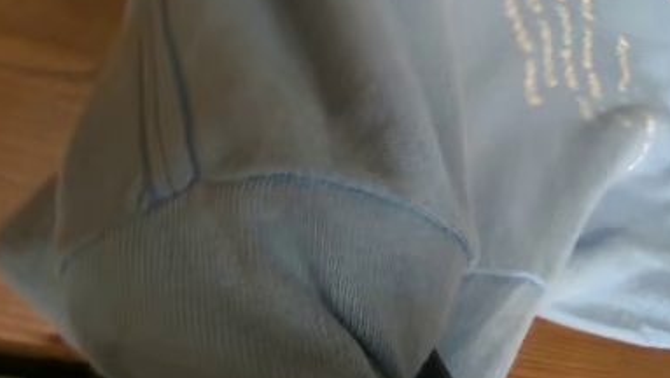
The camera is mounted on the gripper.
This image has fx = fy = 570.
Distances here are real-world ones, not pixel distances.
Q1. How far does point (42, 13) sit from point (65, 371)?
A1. ~216 mm

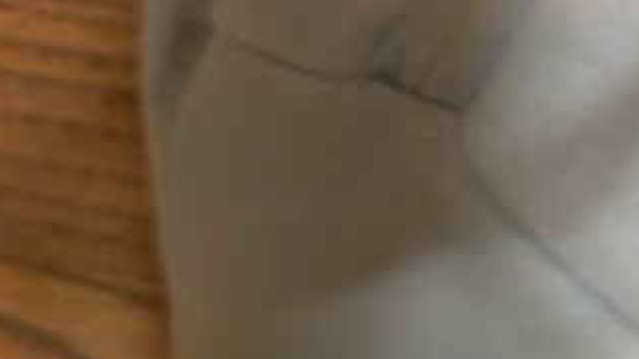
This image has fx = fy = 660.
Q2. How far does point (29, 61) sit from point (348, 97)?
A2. ~41 mm

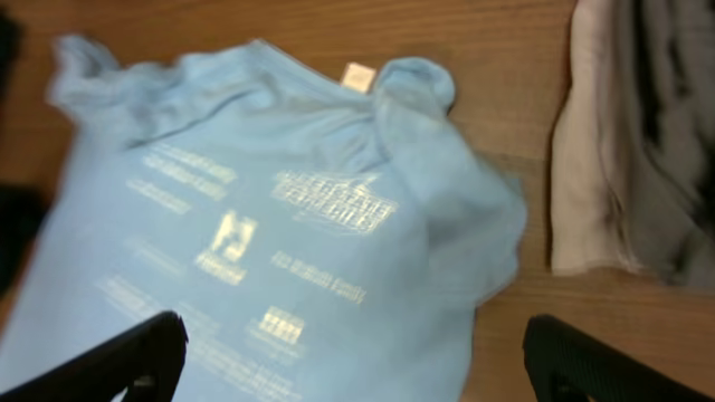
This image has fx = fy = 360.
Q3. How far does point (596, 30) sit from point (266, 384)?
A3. ~419 mm

